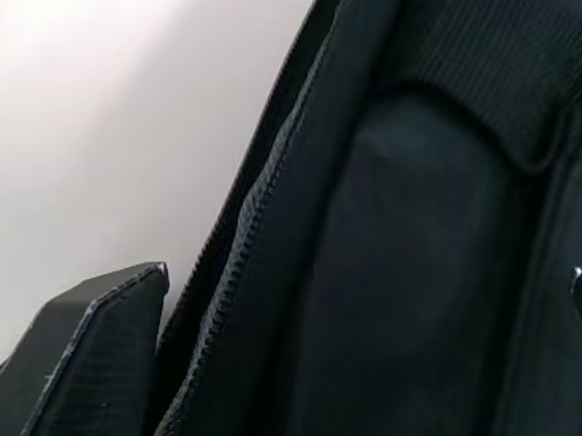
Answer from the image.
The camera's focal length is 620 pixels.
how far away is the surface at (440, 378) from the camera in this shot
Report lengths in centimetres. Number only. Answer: 11.5
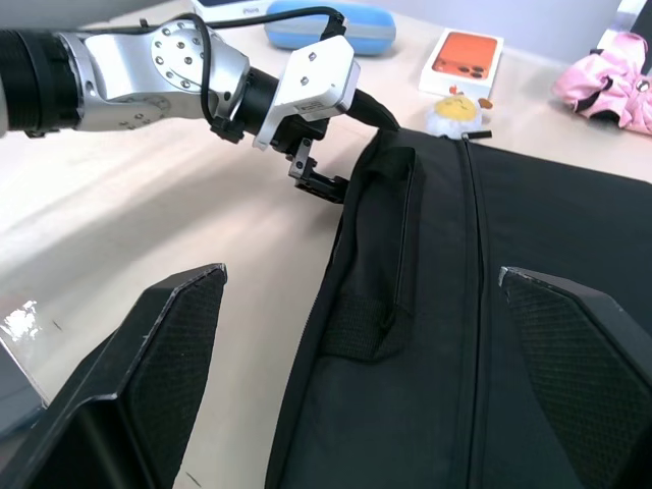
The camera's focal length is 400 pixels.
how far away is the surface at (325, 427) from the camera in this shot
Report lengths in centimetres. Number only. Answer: 19.8
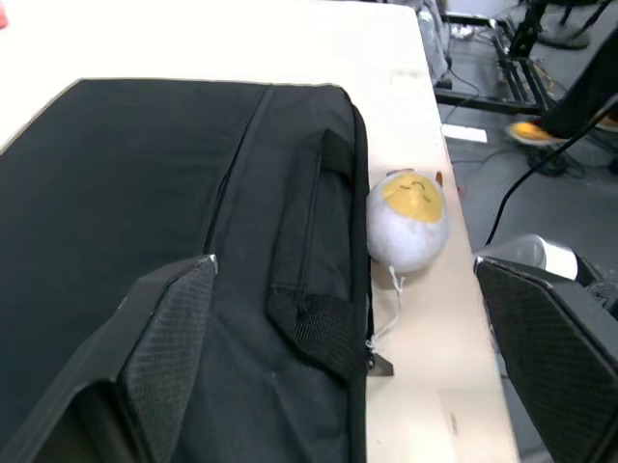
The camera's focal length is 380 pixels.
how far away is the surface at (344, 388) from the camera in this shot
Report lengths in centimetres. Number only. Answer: 19.5
